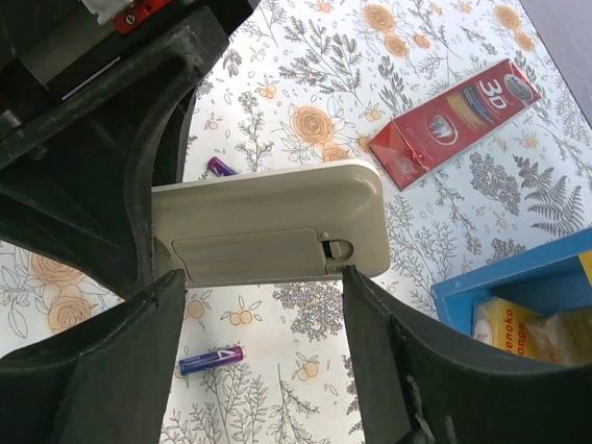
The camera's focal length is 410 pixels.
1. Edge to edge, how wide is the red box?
Approximately 0.053 m
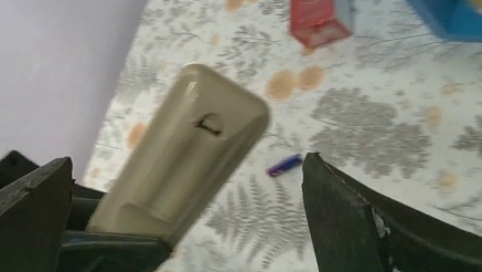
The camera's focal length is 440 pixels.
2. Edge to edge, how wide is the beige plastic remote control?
Approximately 0.046 m
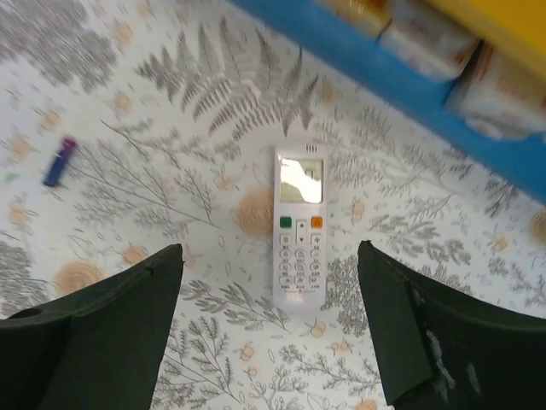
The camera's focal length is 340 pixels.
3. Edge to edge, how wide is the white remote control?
Approximately 0.044 m
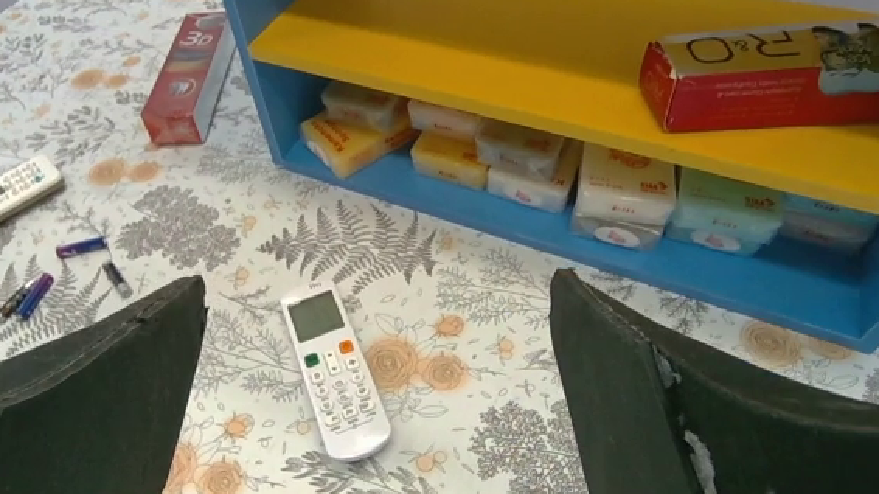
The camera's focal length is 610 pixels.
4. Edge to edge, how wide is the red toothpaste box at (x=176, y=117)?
Approximately 0.066 m
